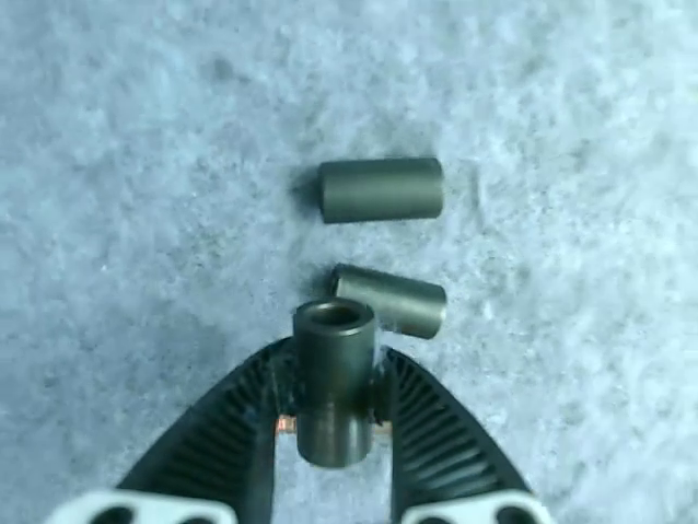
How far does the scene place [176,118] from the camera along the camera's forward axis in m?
0.139

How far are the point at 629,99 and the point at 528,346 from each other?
0.283 feet

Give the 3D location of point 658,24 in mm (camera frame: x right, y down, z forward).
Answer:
(95, -73, 149)

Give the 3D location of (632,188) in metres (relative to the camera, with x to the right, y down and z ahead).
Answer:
(0.094, -0.024, 0.161)

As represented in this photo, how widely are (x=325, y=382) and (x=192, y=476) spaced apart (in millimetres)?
34

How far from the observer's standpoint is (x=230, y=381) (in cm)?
10.5

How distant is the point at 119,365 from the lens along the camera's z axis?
0.505 ft

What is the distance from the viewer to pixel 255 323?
6.15 inches

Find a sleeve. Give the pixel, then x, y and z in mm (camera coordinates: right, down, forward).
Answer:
[333,394], at (-3, 29, 107)

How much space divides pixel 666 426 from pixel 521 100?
13.6cm

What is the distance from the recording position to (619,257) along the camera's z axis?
16.6cm

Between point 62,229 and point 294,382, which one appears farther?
point 62,229

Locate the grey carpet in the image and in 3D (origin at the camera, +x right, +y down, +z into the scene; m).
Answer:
[131, 163], at (-0.061, -0.028, 0.140)

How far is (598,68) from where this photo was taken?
150 mm

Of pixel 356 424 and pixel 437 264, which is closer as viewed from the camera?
pixel 356 424

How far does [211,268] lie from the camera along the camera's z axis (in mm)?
150

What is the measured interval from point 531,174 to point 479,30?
0.046 metres

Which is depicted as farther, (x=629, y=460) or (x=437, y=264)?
(x=629, y=460)

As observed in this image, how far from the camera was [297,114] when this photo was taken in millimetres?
142
